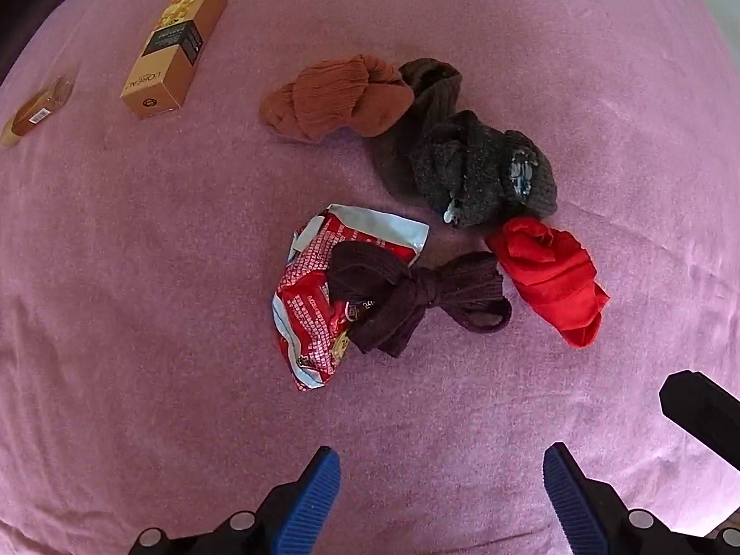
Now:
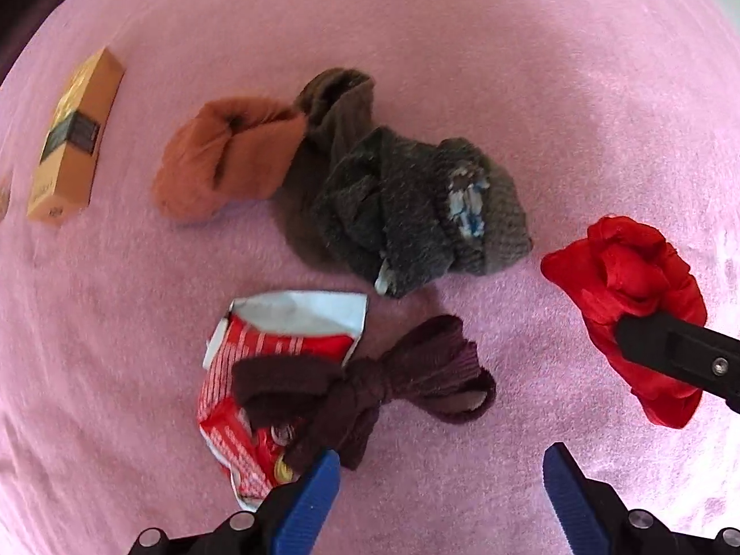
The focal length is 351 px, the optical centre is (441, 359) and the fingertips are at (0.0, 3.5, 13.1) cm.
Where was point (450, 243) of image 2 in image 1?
[504, 195]
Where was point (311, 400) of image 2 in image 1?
[386, 289]
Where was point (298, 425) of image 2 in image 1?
[367, 307]
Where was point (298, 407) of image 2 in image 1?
[373, 291]
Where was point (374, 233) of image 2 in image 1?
[456, 177]
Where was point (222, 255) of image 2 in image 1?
[318, 171]
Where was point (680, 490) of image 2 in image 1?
[641, 441]
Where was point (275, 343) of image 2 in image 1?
[365, 238]
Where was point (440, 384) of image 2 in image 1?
[479, 298]
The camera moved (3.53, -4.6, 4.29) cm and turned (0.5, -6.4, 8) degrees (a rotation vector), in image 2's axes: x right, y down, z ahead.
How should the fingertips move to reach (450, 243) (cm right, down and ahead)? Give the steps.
Match in image 1: (504, 195)
Lens distortion: too large to triangulate
Depth ≈ 11.5 cm
Right of the camera ≈ 0.3 cm
Down from the camera ≈ -4.0 cm
From the fingertips = (right, down, depth) - fingertips = (0.3, -4.0, 11.5) - (0.0, 3.5, 13.1) = (0.3, -7.5, -1.6) cm
Would closing now pinch that exact spot? no
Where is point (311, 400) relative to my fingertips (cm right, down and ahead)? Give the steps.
Match in image 1: (386, 289)
Lens distortion: small
Without the rotation = (386, 289) rotated by (-0.5, 6.4, -8) degrees = (417, 299)
Disparity in x = 417 - 311 = 106 px
Pixels from centre = 417 - 441 = -24 px
Depth = (focal length * move right - pixels from centre * move ahead) / disparity = (351 * 3.53 - (-24) * 4.29) / 106 = (1239.03 - (-102.96)) / 106 = 1341.99 / 106 = 12.7 cm
Right of the camera ≈ -4.9 cm
Down from the camera ≈ 1.5 cm
From the fingertips = (right, down, depth) - fingertips = (-4.9, 1.5, 12.7) - (0.0, 3.5, 13.1) = (-4.9, -2.0, -0.4) cm
Would closing now pinch that exact spot? no
